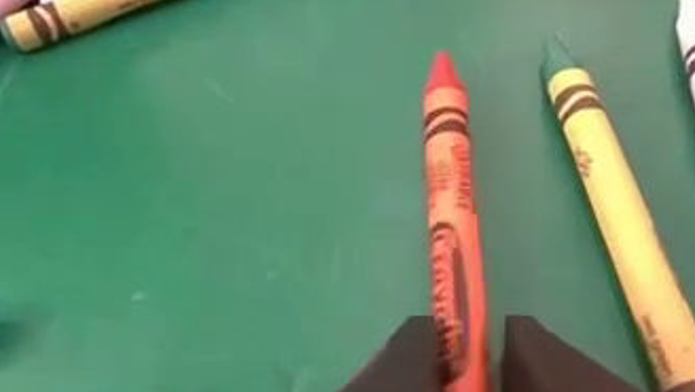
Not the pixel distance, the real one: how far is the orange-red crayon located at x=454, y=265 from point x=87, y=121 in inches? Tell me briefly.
Around 3.5 inches, point to point.
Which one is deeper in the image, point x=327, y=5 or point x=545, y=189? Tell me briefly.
Point x=327, y=5 is deeper.
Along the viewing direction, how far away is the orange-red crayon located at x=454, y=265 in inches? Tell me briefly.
Somewhere near 4.4 inches.
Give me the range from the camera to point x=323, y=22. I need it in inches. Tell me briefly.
Somewhere near 6.4 inches.
